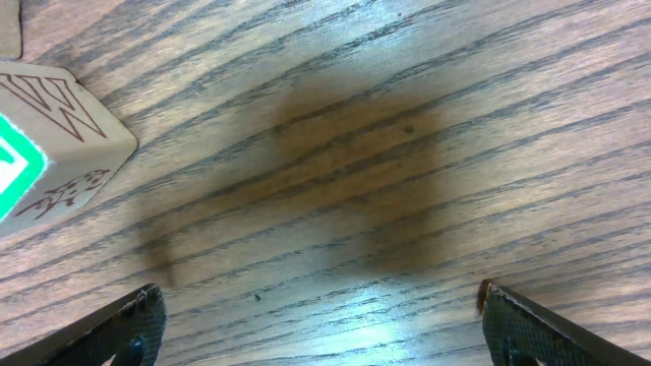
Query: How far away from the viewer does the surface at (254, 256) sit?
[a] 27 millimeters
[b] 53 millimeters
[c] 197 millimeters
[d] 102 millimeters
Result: d
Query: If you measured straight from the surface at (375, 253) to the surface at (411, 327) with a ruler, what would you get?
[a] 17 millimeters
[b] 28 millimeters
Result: b
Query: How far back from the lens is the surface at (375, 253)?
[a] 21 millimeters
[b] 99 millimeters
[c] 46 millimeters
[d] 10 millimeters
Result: b
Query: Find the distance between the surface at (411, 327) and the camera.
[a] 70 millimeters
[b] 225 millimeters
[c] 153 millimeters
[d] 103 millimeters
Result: d
